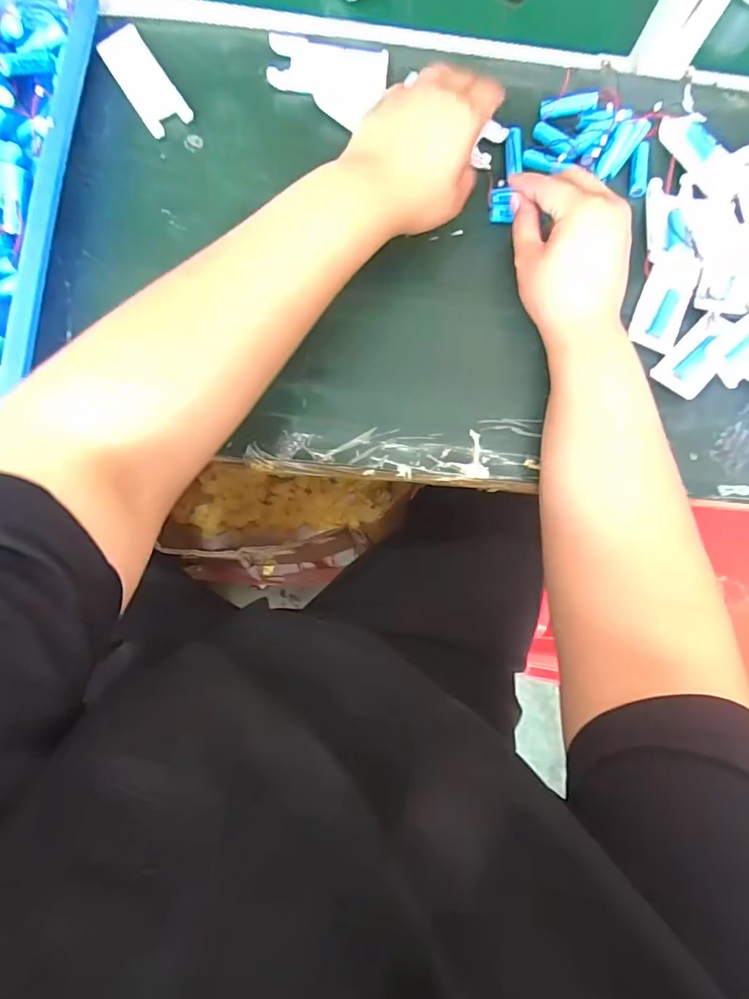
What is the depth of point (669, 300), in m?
0.416
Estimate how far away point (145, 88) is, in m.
0.429
